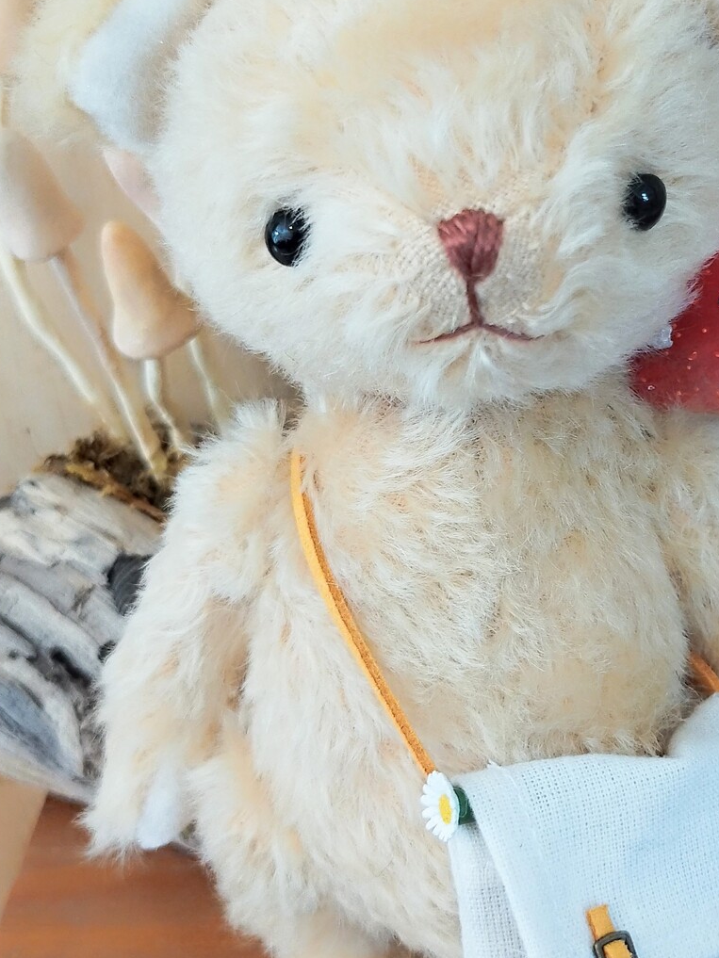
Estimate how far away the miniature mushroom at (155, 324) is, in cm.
33.6
